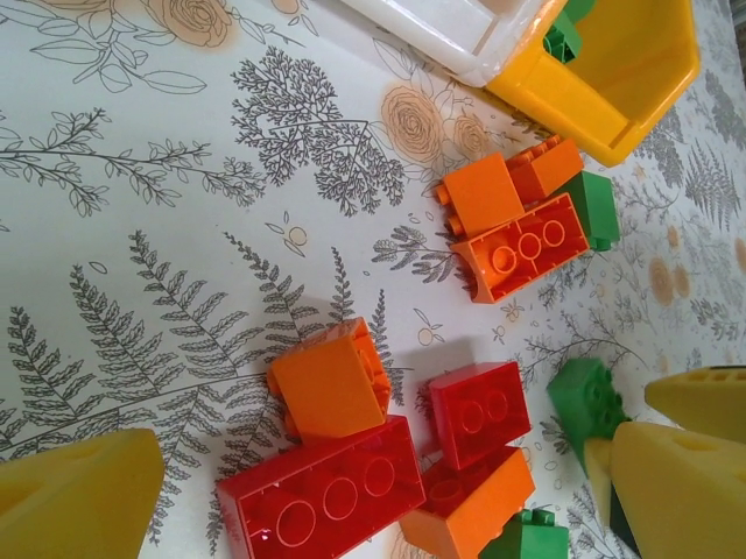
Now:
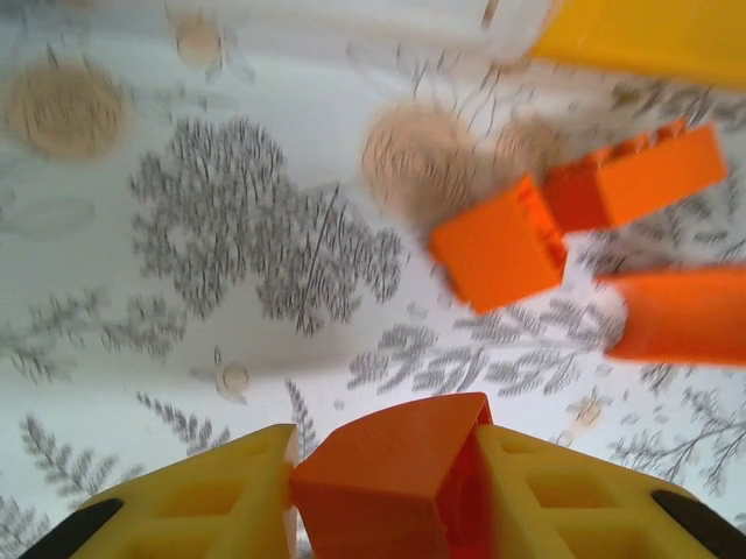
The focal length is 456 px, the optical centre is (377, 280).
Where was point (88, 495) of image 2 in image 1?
[178, 308]
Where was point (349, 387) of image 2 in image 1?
[372, 261]
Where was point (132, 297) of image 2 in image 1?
[228, 156]
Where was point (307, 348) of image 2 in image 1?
[346, 226]
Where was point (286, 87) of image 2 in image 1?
[337, 50]
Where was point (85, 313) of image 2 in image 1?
[192, 159]
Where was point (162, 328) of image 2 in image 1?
[248, 185]
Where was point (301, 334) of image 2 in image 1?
[342, 215]
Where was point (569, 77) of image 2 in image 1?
[489, 100]
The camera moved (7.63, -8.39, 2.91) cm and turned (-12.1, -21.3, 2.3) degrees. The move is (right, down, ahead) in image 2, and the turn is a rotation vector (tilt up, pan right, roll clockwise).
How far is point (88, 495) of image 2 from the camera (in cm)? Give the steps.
In image 1: (178, 308)
Lens distortion: small
Without the rotation = (178, 308) rotated by (12.1, 21.3, -2.3) degrees = (358, 216)
Shift in y = 216 - 495 = -279 px
Pixels from centre = 216 - 280 = -64 px
Depth = (focal length * move down - pixels from centre * move ahead) / shift = (456 * (-8.39) - (-64) * 2.91) / (-279) = (-3825.84 - (-186.24)) / (-279) = -3639.6 / (-279) = 13.0 cm
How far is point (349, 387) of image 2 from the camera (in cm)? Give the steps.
In image 1: (372, 261)
Lens distortion: small
Without the rotation = (372, 261) rotated by (12.1, 21.3, -2.3) degrees = (550, 153)
Shift in y = 153 - 387 = -234 px
Pixels from centre = 153 - 280 = -127 px
Depth = (focal length * move down - pixels from centre * move ahead) / shift = (456 * (-8.39) - (-127) * 2.91) / (-234) = (-3825.84 - (-369.57)) / (-234) = -3456.27 / (-234) = 14.8 cm
